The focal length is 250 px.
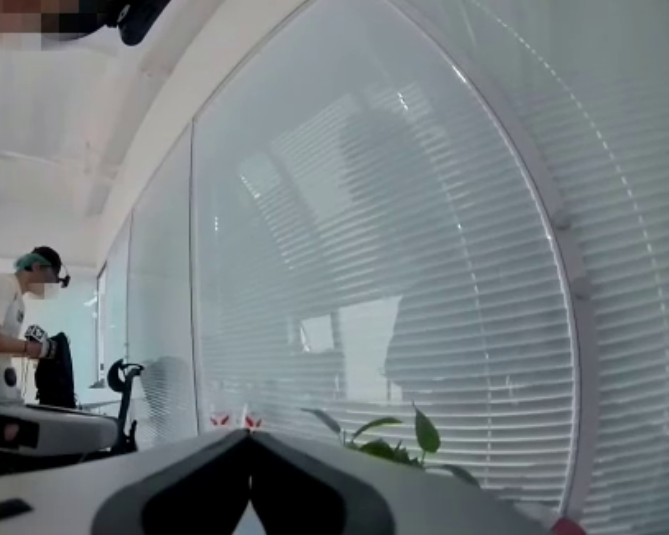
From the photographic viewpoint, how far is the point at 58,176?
6.094 feet

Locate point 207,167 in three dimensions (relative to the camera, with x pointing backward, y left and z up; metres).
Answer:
(-1.004, 0.538, 0.475)

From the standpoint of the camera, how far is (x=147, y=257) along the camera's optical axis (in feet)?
4.170

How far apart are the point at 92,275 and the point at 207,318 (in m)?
3.322

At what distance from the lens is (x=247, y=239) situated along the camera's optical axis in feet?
2.545

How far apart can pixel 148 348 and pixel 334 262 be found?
1.247 meters

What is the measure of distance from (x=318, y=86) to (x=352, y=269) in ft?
1.957

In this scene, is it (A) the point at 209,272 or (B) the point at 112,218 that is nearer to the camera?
(A) the point at 209,272

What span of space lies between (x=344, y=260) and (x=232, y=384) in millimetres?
532

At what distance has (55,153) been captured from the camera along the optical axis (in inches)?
61.61

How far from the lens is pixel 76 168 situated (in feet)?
6.134

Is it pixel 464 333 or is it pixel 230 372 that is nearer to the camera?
pixel 464 333

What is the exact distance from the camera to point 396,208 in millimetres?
548

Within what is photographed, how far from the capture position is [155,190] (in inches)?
53.47

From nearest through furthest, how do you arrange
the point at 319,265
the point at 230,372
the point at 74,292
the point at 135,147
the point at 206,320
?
1. the point at 319,265
2. the point at 230,372
3. the point at 206,320
4. the point at 135,147
5. the point at 74,292

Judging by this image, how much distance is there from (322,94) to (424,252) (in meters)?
0.568

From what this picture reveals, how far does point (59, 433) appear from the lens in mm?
73

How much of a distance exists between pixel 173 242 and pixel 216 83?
889 millimetres

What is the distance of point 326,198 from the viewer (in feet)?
2.117

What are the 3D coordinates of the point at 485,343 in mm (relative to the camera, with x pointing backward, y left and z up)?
(-415, -269, -119)

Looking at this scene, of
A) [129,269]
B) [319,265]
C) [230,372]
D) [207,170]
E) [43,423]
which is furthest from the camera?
[129,269]

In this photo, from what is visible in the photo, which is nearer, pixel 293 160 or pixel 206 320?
pixel 293 160

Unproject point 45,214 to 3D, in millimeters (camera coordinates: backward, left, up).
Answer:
(-2015, 3924, 1015)
